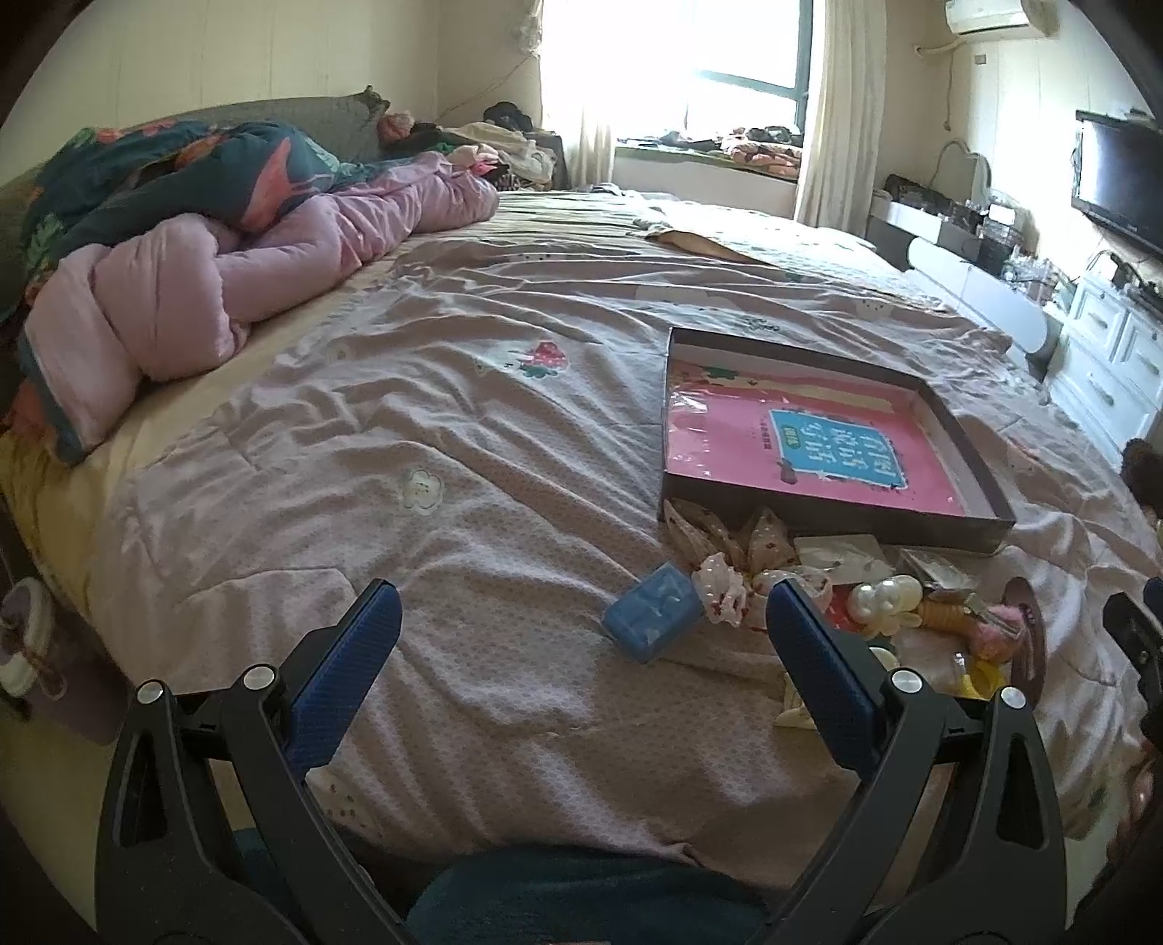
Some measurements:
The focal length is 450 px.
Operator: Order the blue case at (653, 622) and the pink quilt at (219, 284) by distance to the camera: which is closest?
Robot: blue case
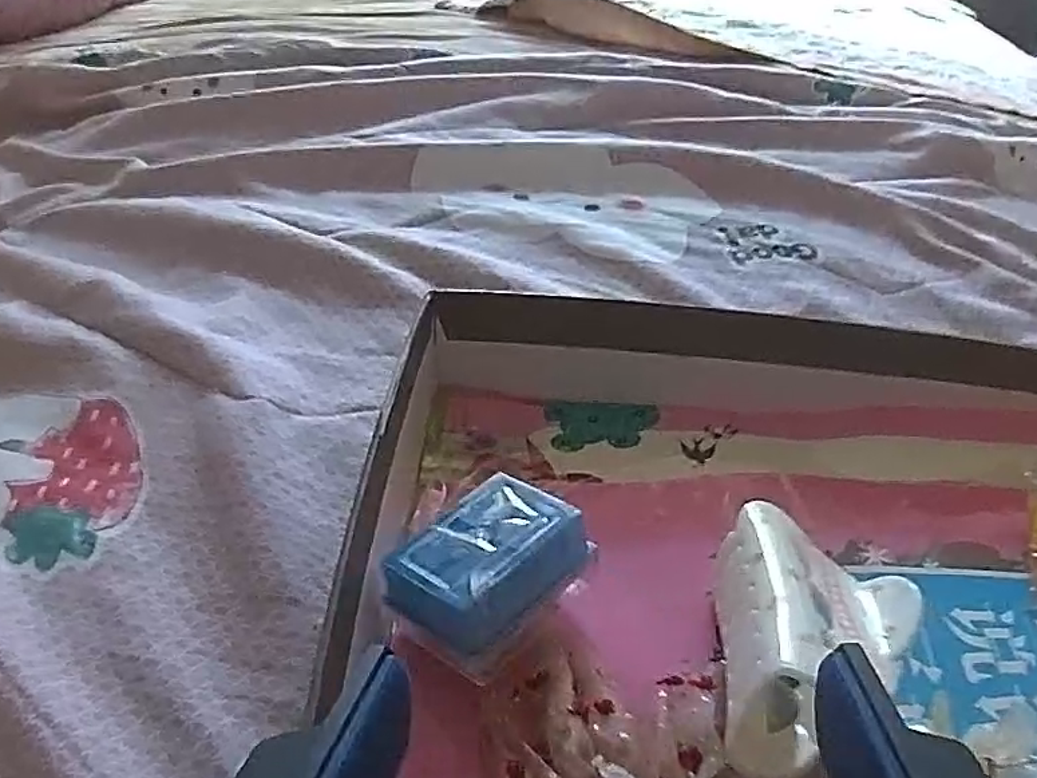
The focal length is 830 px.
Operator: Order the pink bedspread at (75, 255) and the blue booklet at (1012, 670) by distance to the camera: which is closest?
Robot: blue booklet
